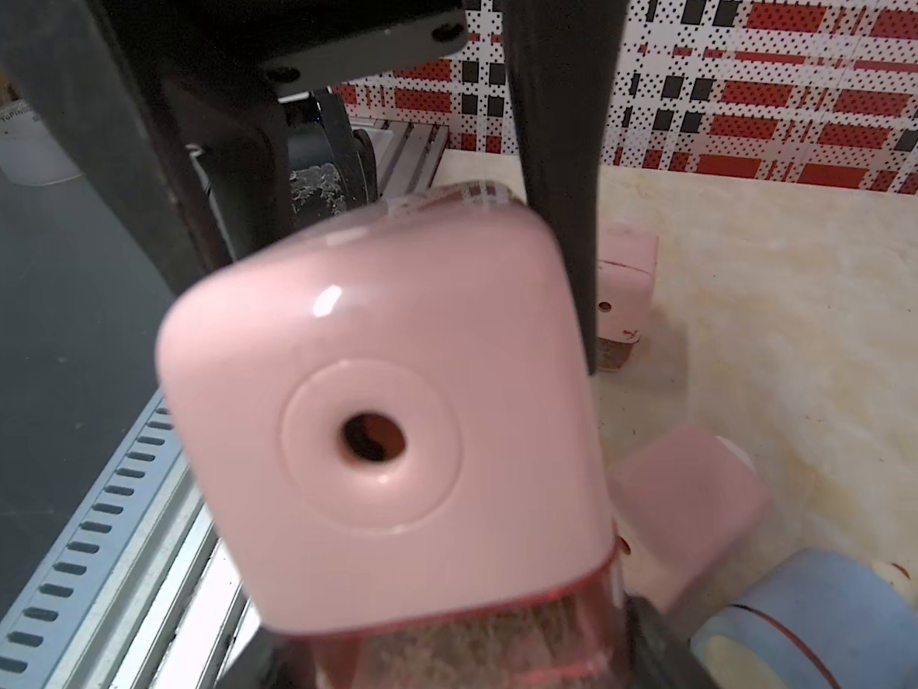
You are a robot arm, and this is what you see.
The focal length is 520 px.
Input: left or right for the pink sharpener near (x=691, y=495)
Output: Right.
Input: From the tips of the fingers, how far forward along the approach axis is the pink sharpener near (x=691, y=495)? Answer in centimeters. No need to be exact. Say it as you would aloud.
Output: Twelve centimetres.
